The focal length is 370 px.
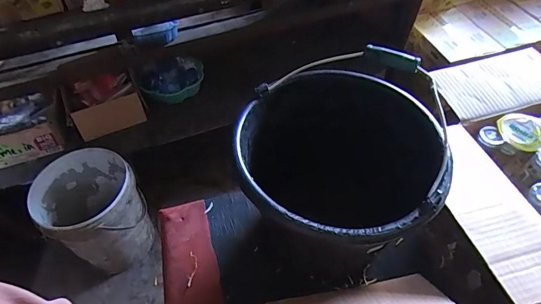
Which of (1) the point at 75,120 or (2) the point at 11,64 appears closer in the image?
(1) the point at 75,120

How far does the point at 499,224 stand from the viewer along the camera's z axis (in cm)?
49.8

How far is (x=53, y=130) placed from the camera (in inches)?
47.83

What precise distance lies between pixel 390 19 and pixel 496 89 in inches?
32.24

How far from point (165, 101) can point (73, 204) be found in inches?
19.37

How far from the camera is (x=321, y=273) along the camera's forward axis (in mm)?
585

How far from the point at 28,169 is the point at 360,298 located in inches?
47.32

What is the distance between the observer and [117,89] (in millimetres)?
1311

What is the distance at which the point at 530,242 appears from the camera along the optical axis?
1.585ft

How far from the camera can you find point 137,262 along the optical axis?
129.8 centimetres

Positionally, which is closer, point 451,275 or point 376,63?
point 376,63

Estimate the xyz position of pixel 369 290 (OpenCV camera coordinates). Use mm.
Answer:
(137, 192, 521)

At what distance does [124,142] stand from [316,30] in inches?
31.78

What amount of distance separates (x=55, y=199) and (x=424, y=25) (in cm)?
158.7

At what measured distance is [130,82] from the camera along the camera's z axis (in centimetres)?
132.4

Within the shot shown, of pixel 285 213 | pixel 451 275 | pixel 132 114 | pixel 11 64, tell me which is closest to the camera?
pixel 285 213

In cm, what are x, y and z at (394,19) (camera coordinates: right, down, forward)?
(46.3, -50.0, 139.7)

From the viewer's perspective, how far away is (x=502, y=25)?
1598 millimetres

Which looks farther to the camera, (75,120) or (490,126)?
(75,120)

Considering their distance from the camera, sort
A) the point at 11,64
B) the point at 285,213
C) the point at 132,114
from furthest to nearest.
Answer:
the point at 11,64
the point at 132,114
the point at 285,213

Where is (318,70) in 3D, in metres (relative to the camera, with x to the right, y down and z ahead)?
(0.072, -0.123, 0.555)

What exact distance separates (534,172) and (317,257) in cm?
36.4

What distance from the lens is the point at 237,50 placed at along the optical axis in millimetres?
1339
